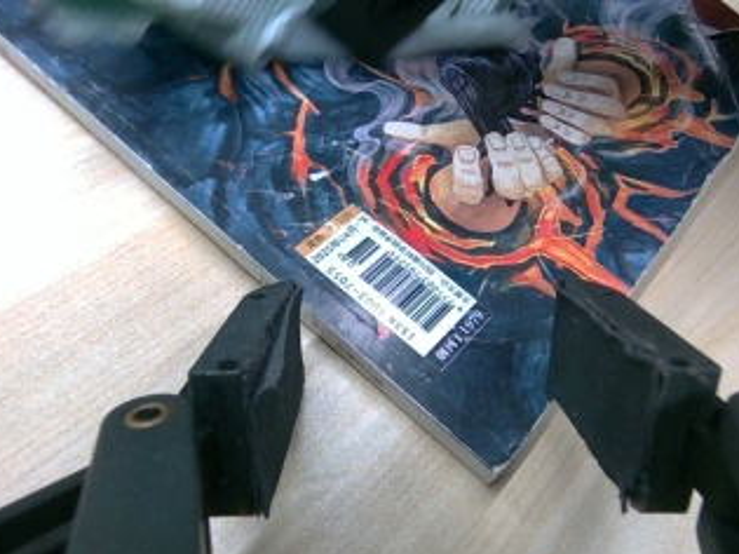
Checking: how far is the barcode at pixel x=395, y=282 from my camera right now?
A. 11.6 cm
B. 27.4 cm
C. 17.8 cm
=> A
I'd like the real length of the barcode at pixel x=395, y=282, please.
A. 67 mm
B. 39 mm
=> B
